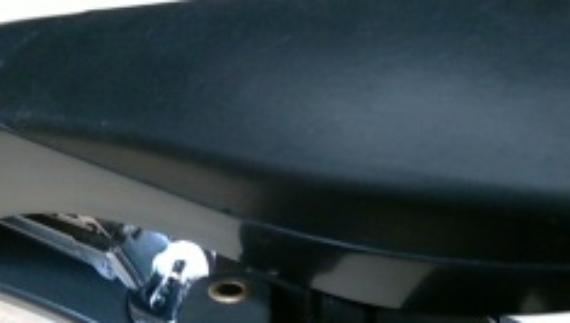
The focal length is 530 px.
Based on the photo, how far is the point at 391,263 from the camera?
0.205ft

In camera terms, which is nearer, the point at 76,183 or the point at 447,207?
the point at 447,207

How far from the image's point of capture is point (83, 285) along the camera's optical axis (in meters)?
0.153

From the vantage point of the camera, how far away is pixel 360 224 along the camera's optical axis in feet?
0.199

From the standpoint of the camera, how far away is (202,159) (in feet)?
0.212

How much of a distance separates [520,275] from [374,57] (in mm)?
29

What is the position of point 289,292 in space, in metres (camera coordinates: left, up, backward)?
(-0.001, -0.020, -0.079)

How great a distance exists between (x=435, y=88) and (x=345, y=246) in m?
0.021

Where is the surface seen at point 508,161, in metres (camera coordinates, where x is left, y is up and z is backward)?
(-0.022, 0.000, -0.055)

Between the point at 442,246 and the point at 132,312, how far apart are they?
104 mm

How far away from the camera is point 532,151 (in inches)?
2.16

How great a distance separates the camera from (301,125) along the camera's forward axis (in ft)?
0.201

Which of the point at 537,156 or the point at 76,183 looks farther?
the point at 76,183

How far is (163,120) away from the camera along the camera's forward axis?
0.223 ft

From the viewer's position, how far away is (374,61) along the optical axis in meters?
0.063

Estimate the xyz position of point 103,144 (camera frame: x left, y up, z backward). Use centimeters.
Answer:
(2.5, 0.2, -7.1)

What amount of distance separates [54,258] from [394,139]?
0.448 feet

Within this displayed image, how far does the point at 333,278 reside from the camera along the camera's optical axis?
0.231ft

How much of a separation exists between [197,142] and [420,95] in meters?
0.027
